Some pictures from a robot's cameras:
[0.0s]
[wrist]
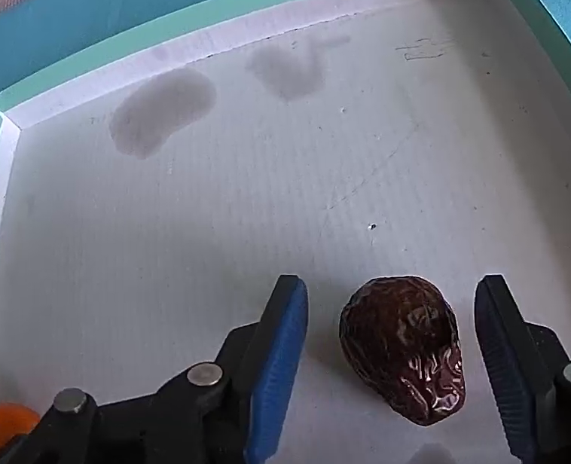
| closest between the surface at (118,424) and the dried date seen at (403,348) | the surface at (118,424) |
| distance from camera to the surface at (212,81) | 216 millimeters |
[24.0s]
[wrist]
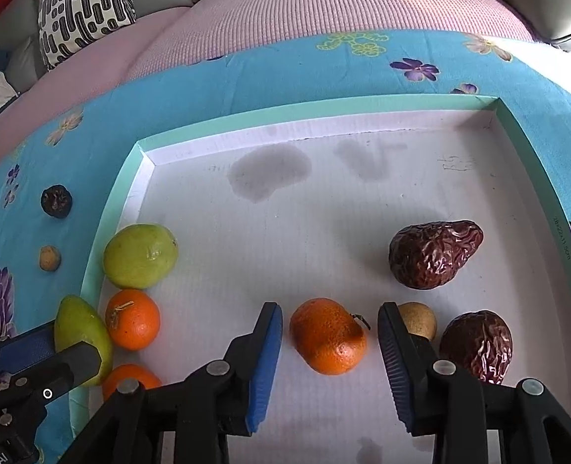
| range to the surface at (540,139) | 171 millimeters |
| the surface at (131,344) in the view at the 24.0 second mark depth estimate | 149 millimeters |
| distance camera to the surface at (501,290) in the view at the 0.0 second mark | 100 millimeters |
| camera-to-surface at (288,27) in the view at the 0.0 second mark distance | 214 millimeters |
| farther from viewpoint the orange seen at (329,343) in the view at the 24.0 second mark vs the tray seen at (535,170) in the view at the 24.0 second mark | the tray |
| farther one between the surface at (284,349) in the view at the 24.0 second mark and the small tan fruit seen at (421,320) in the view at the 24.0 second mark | the surface at (284,349) in the view at the 24.0 second mark |
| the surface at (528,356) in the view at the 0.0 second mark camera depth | 78 millimeters |
